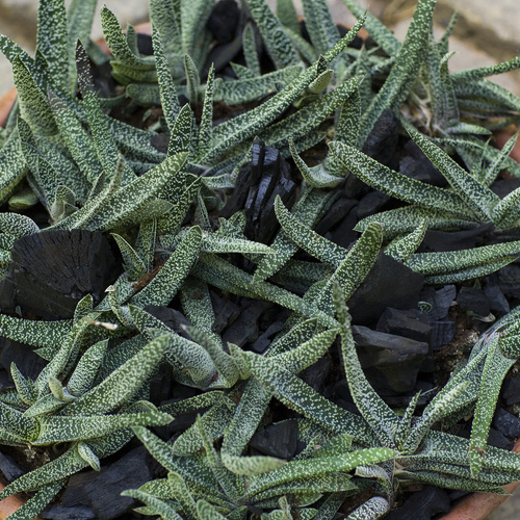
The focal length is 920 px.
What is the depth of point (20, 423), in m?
0.360
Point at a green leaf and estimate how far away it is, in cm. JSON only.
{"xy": [398, 182], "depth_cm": 40.3}
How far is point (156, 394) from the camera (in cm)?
36.8
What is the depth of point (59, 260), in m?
0.375
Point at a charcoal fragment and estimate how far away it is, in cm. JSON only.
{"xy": [60, 270], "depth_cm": 37.5}
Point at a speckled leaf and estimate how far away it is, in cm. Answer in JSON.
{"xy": [361, 384], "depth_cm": 35.0}
